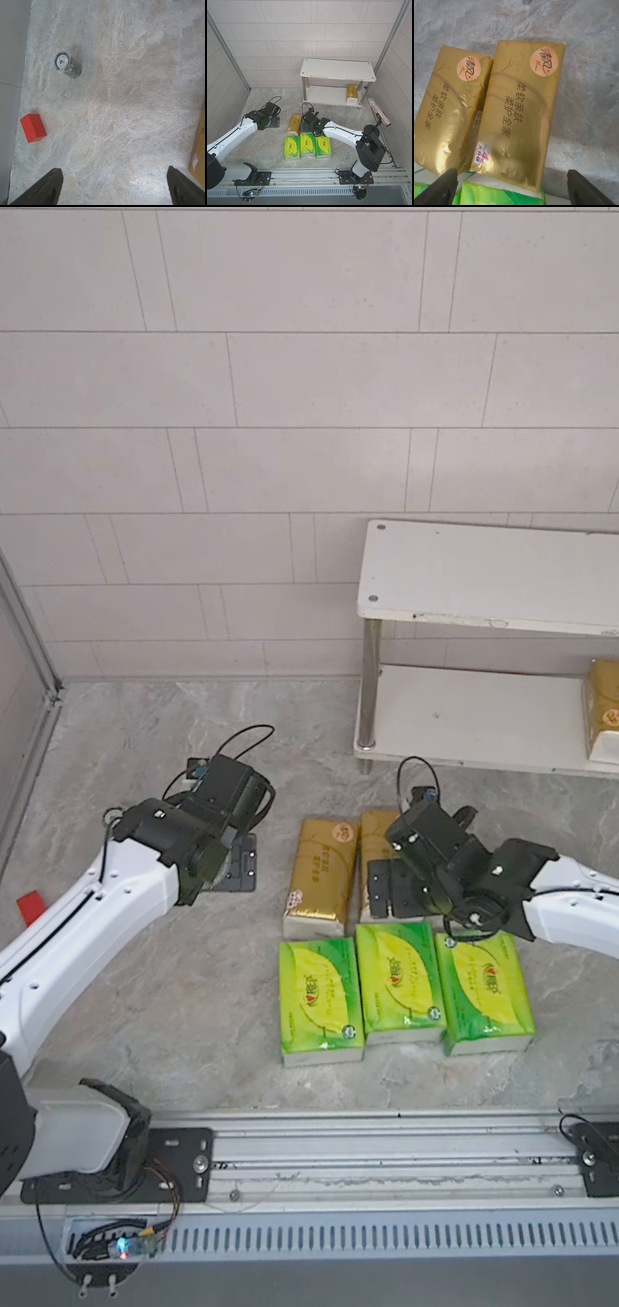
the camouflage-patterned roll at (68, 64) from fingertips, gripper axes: left by 9.3 centimetres, up by 5.6 centimetres and forward by 17.5 centimetres
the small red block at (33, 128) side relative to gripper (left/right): left
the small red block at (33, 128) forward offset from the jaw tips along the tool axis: 14.8 centimetres
